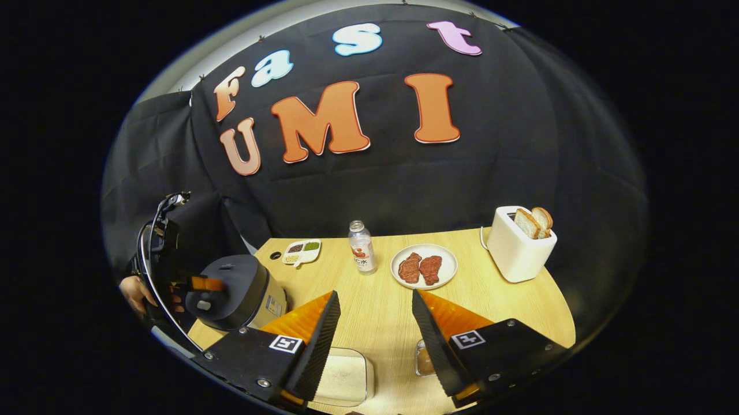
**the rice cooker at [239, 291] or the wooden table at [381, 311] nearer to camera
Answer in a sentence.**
Between the rice cooker at [239, 291] and the wooden table at [381, 311], the one that comes first in depth is the rice cooker.

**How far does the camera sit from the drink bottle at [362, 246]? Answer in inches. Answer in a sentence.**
Looking through the camera, the drink bottle at [362, 246] is about 19.2 inches away.

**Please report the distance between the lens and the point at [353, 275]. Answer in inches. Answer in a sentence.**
The range from the camera to the point at [353, 275] is 21.5 inches.

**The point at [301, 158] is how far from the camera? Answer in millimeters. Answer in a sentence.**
Seen from the camera, the point at [301, 158] lies at a depth of 652 millimeters.

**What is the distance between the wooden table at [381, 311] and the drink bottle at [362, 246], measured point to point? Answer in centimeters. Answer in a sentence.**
The segment joining the wooden table at [381, 311] and the drink bottle at [362, 246] has a length of 20.1 centimeters.

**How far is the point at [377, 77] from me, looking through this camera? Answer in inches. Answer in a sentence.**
From where the picture was taken, the point at [377, 77] is about 18.2 inches away.

